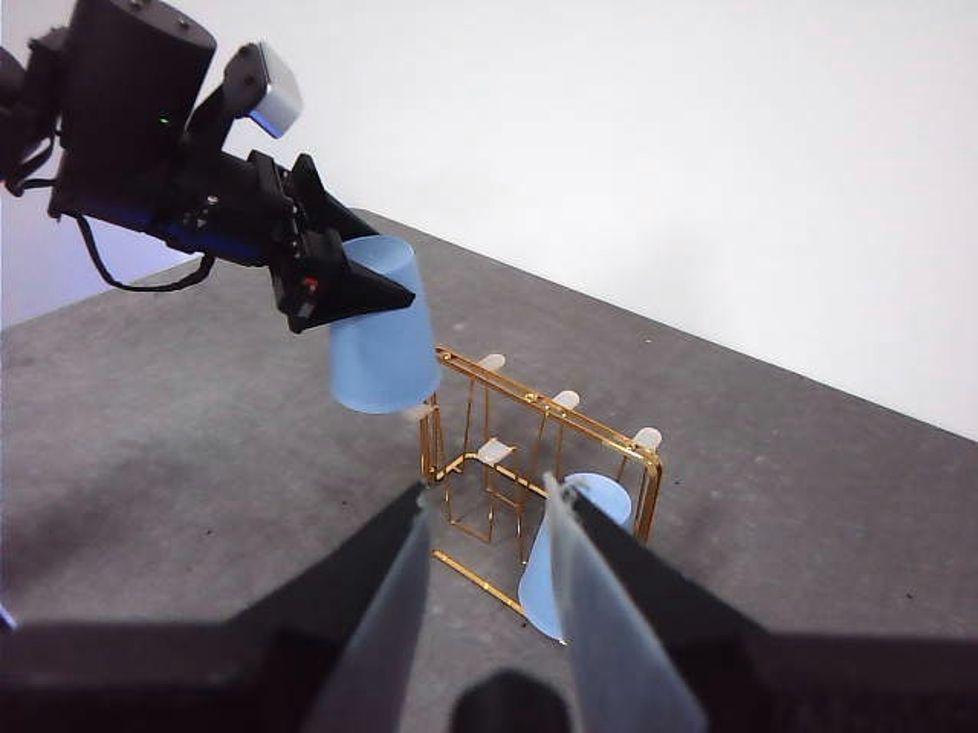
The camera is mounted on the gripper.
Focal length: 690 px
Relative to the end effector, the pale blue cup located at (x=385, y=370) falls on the left.
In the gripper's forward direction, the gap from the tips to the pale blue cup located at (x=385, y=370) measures 321 mm.
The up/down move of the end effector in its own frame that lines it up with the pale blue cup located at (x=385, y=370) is 101 mm down.
